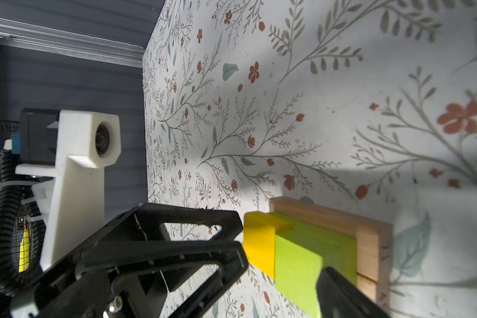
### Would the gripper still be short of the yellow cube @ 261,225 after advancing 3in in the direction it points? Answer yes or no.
No

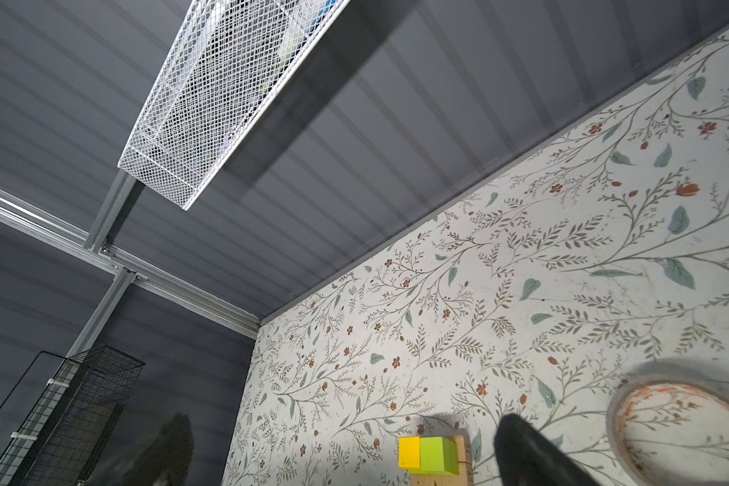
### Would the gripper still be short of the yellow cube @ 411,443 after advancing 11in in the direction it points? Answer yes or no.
No

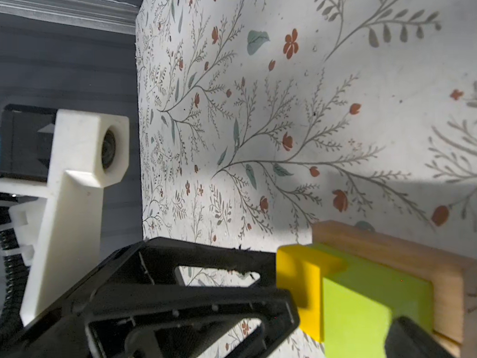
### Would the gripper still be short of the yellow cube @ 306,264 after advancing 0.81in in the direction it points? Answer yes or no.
Yes

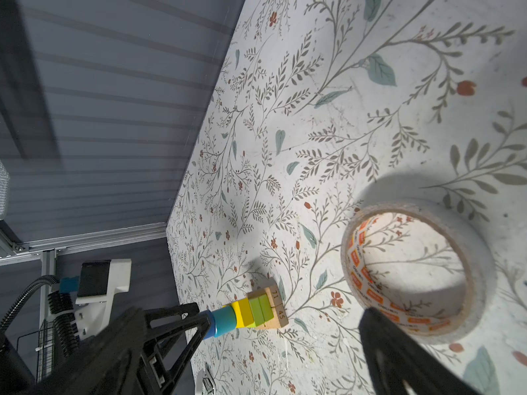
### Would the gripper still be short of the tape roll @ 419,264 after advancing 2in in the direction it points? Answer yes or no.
Yes

